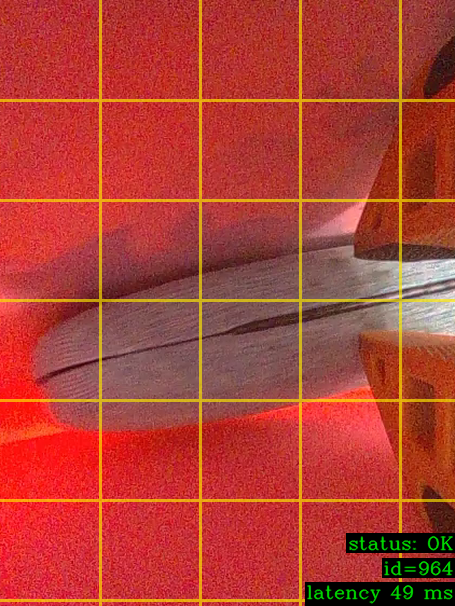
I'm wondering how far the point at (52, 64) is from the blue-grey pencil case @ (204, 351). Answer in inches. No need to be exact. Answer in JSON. {"result_in": 2}
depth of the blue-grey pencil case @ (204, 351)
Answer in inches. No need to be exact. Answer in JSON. {"result_in": 3}
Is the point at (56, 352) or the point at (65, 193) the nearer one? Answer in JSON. {"result": "point at (65, 193)"}
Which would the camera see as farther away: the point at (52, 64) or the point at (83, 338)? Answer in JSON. {"result": "point at (83, 338)"}
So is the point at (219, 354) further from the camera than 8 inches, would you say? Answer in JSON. {"result": false}
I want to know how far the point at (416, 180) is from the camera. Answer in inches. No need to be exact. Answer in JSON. {"result_in": 3}
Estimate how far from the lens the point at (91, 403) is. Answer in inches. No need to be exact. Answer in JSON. {"result_in": 3}
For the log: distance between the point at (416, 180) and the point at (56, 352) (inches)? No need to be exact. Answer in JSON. {"result_in": 3}
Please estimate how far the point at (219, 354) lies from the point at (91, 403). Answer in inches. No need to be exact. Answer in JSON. {"result_in": 1}
